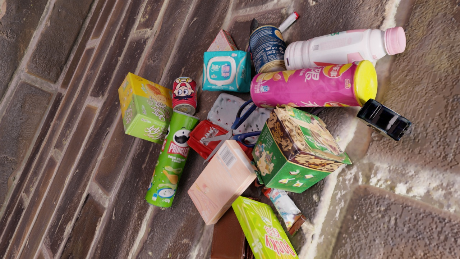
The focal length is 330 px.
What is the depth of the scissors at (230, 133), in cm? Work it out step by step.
Edges: (251, 99), (203, 163)
Real size parallel to the image plane ≈ 16.0 cm
Apparent size = √((251 − 203)² + (163 − 99)²) = 80 px
Distance from the camera = focal length × real size ÷ apparent size = 330 × 16.0 ÷ 80 = 66.0 cm
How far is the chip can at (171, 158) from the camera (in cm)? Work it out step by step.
Edges: (187, 113), (156, 206)
Real size parallel to the image plane ≈ 24.1 cm
Apparent size = √((187 − 156)² + (206 − 113)²) = 98 px
Distance from the camera = focal length × real size ÷ apparent size = 330 × 24.1 ÷ 98 = 81.2 cm
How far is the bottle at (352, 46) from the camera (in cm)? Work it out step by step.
Edges: (284, 53), (406, 42)
Real size parallel to the image plane ≈ 21.1 cm
Apparent size = √((406 − 284)² + (53 − 42)²) = 122 px
Distance from the camera = focal length × real size ÷ apparent size = 330 × 21.1 ÷ 122 = 57.1 cm
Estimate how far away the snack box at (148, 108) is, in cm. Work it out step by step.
Edges: (146, 79), (146, 140)
Real size parallel to the image plane ≈ 16.9 cm
Apparent size = 140 − 79 = 61 px
Distance from the camera = focal length × real size ÷ apparent size = 330 × 16.9 ÷ 61 = 91.4 cm
